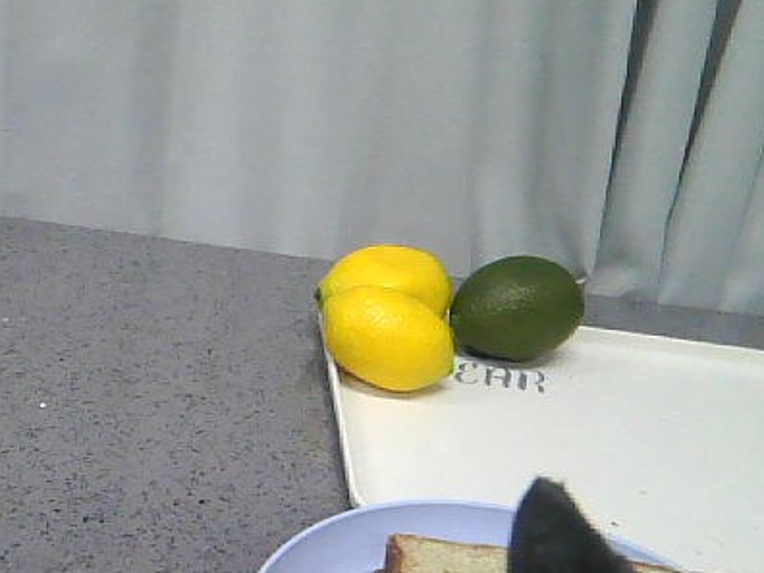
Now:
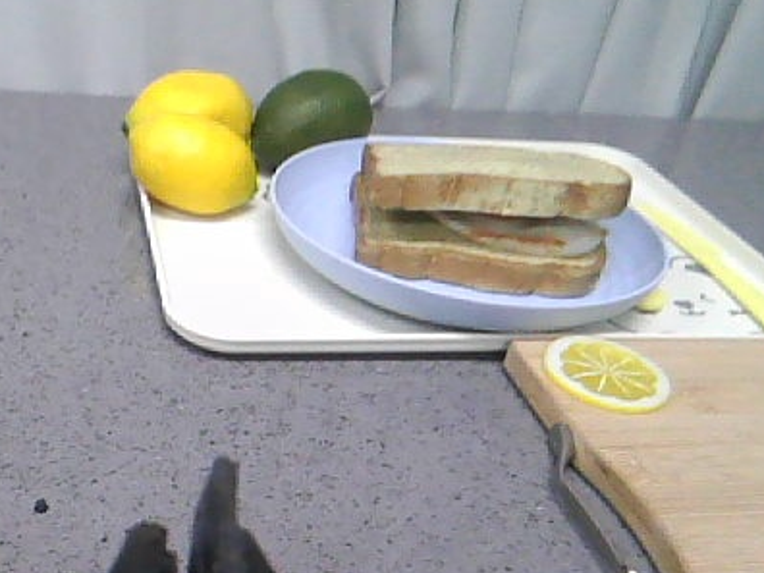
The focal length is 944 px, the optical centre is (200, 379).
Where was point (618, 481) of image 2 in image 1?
out of view
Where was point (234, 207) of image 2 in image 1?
[428, 386]
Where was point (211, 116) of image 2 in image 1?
[409, 293]
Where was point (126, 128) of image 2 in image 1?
[319, 295]
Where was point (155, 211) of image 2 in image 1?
[343, 382]
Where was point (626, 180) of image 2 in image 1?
out of view
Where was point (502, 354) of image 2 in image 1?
out of view
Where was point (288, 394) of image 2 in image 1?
out of view
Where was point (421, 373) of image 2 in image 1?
out of view
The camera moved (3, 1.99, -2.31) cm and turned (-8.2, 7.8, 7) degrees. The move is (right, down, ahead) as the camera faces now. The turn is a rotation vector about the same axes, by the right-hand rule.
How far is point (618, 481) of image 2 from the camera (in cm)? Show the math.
Same point in image 1: out of view, so can't triangulate
Depth by eye ≈ 39.3 cm
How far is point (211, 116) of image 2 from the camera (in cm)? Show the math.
Same point in image 1: (409, 293)
Lens distortion: small
Without the rotation = (409, 293) rotated by (8.2, -7.8, -7) degrees = (261, 140)
Disparity in x = 261 - 211 = 50 px
Pixels from centre = 261 - 200 = 61 px
Depth = (focal length · move right - pixels from centre · move ahead) / disparity = (944 · 3 - 61 · (-2.31)) / 50 = (2832 - (-140.91)) / 50 = 2972.91 / 50 = 59.5 cm
